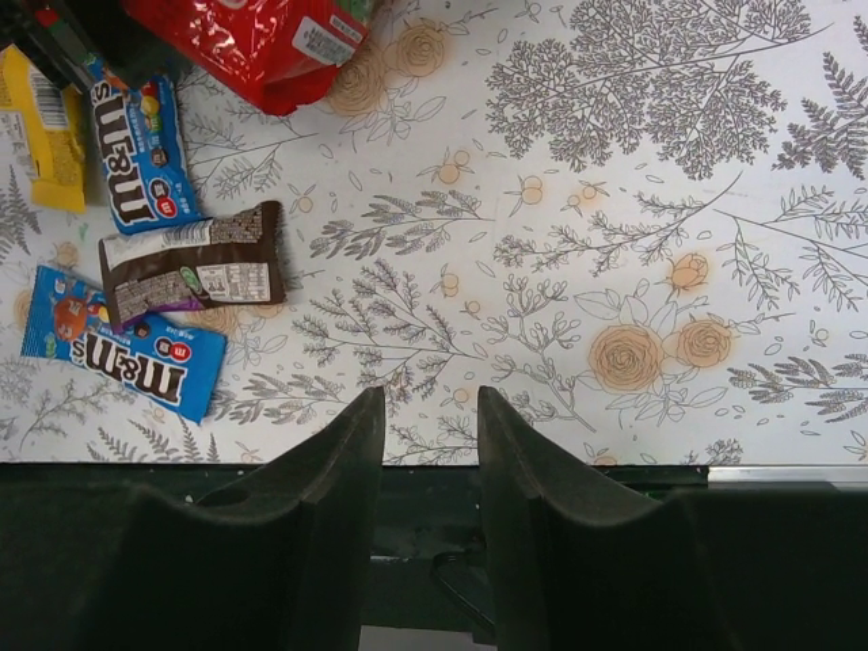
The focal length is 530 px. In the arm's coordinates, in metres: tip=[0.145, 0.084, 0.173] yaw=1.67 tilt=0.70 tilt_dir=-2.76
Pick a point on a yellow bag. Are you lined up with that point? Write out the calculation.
Yellow bag: at (41, 115)
Where the gripper would land if lowered straight down: (499, 309)
Error right in the picture ≈ -0.276 m
Error up in the picture ≈ 0.114 m
Picture right, in the arm's axes = (cos(yaw), sin(yaw)) = (cos(1.67), sin(1.67)) = (-0.099, 0.995)
Picture up, in the arm's axes = (-sin(yaw), cos(yaw)) = (-0.995, -0.099)
Move = error right · picture right + error up · picture up = -0.276 · (-0.099, 0.995) + 0.114 · (-0.995, -0.099) = (-0.086, -0.286) m
Goal = tip + move = (0.145, 0.084) + (-0.086, -0.286) = (0.059, -0.202) m
Length of the move = √((-0.086)² + (-0.286)²) = 0.299 m
Lined up (within 0.02 m)? 0.299 ≥ 0.02, so no
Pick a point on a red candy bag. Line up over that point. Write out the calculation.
Red candy bag: at (278, 50)
Where the gripper would land if lowered straight down: (499, 309)
Error right in the picture ≈ -0.085 m
Error up in the picture ≈ 0.120 m
Picture right, in the arm's axes = (cos(yaw), sin(yaw)) = (cos(1.67), sin(1.67)) = (-0.099, 0.995)
Picture up, in the arm's axes = (-sin(yaw), cos(yaw)) = (-0.995, -0.099)
Move = error right · picture right + error up · picture up = -0.085 · (-0.099, 0.995) + 0.120 · (-0.995, -0.099) = (-0.111, -0.096) m
Goal = tip + move = (0.145, 0.084) + (-0.111, -0.096) = (0.034, -0.012) m
Length of the move = √((-0.111)² + (-0.096)²) = 0.147 m
Lined up already (within 0.02 m)? 0.147 ≥ 0.02, so no
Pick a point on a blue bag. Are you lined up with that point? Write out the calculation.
Blue bag: at (170, 362)
Where the gripper would land if lowered straight down: (499, 309)
Error right in the picture ≈ -0.213 m
Error up in the picture ≈ -0.041 m
Picture right, in the arm's axes = (cos(yaw), sin(yaw)) = (cos(1.67), sin(1.67)) = (-0.099, 0.995)
Picture up, in the arm's axes = (-sin(yaw), cos(yaw)) = (-0.995, -0.099)
Move = error right · picture right + error up · picture up = -0.213 · (-0.099, 0.995) + (-0.041) · (-0.995, -0.099) = (0.062, -0.208) m
Goal = tip + move = (0.145, 0.084) + (0.062, -0.208) = (0.207, -0.124) m
Length of the move = √(0.062² + (-0.208)²) = 0.217 m
Lined up (within 0.02 m)? 0.217 ≥ 0.02, so no
